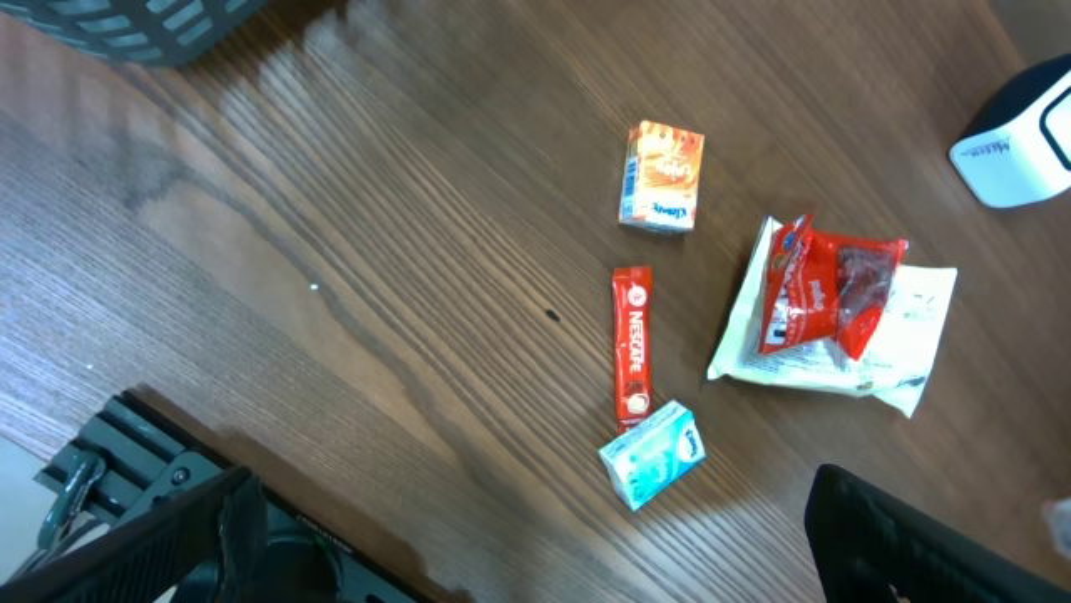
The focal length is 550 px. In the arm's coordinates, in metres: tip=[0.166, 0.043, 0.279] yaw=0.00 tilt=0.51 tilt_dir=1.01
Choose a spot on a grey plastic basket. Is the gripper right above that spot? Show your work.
Grey plastic basket: pixel (154, 32)
Spot straight below the gripper: (414, 338)
Error right in the picture ~ -0.132 m
Error up in the picture ~ 0.162 m
Picture right, in the arm's axes = (cos(yaw), sin(yaw)) = (cos(0.00), sin(0.00)) = (1.000, 0.000)
Picture up, in the arm's axes = (-sin(yaw), cos(yaw)) = (0.000, 1.000)
Move = error right * picture right + error up * picture up = -0.132 * (1.000, 0.000) + 0.162 * (0.000, 1.000) = (-0.132, 0.162) m
New position = tip + move = (0.166, 0.043) + (-0.132, 0.162) = (0.034, 0.205) m
Length of the move = sqrt((-0.132)**2 + 0.162**2) = 0.209 m
Lined up (within 0.02 m)? 0.209 >= 0.02, so no
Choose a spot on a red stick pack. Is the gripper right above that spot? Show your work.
Red stick pack: pixel (633, 282)
Spot straight below the gripper: (414, 338)
Error right in the picture ~ 0.162 m
Error up in the picture ~ 0.041 m
Picture right, in the arm's axes = (cos(yaw), sin(yaw)) = (cos(0.00), sin(0.00)) = (1.000, 0.000)
Picture up, in the arm's axes = (-sin(yaw), cos(yaw)) = (0.000, 1.000)
Move = error right * picture right + error up * picture up = 0.162 * (1.000, 0.000) + 0.041 * (0.000, 1.000) = (0.162, 0.041) m
New position = tip + move = (0.166, 0.043) + (0.162, 0.041) = (0.328, 0.084) m
Length of the move = sqrt(0.162**2 + 0.041**2) = 0.167 m
Lined up (within 0.02 m)? 0.167 >= 0.02, so no
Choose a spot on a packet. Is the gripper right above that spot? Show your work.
Packet: pixel (660, 186)
Spot straight below the gripper: (414, 338)
Error right in the picture ~ 0.174 m
Error up in the picture ~ 0.111 m
Picture right, in the arm's axes = (cos(yaw), sin(yaw)) = (cos(0.00), sin(0.00)) = (1.000, 0.000)
Picture up, in the arm's axes = (-sin(yaw), cos(yaw)) = (0.000, 1.000)
Move = error right * picture right + error up * picture up = 0.174 * (1.000, 0.000) + 0.111 * (0.000, 1.000) = (0.174, 0.111) m
New position = tip + move = (0.166, 0.043) + (0.174, 0.111) = (0.340, 0.154) m
Length of the move = sqrt(0.174**2 + 0.111**2) = 0.206 m
Lined up (within 0.02 m)? 0.206 >= 0.02, so no
